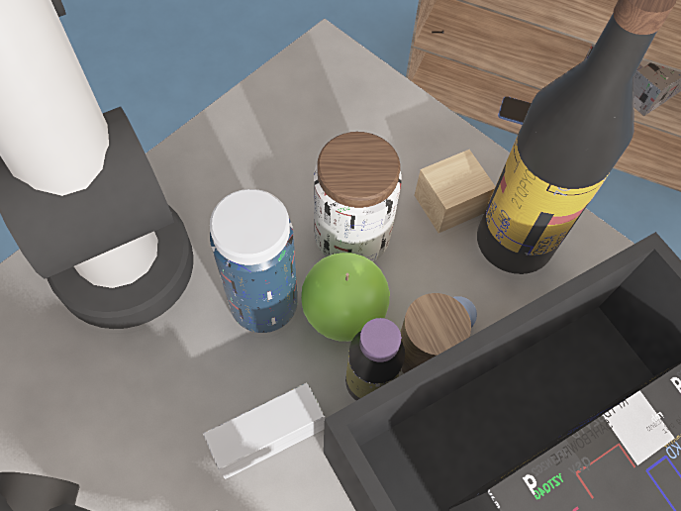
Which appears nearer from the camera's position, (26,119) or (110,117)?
(26,119)

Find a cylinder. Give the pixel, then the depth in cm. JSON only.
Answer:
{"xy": [433, 328], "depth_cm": 54.7}

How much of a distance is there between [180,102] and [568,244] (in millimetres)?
1427

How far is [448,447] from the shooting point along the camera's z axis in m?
0.577

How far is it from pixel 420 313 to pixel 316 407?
11.3 centimetres

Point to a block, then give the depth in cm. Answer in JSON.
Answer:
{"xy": [453, 190], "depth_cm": 64.3}

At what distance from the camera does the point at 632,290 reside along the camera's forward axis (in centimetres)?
58.4

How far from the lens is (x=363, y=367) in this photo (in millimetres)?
520

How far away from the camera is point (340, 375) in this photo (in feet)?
1.986

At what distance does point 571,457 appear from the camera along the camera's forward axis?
0.447 meters

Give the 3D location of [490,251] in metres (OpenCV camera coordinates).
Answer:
(0.142, -0.004, 0.648)

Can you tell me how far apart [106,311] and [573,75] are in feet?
1.371

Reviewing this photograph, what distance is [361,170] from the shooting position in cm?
55.9

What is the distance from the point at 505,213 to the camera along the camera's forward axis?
59.1 centimetres

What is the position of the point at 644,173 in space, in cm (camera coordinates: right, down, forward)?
(79.2, -21.2, 179.9)

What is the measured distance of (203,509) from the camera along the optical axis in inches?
21.67

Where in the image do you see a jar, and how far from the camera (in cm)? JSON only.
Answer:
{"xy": [255, 258], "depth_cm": 49.0}

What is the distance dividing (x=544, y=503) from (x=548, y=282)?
0.272m
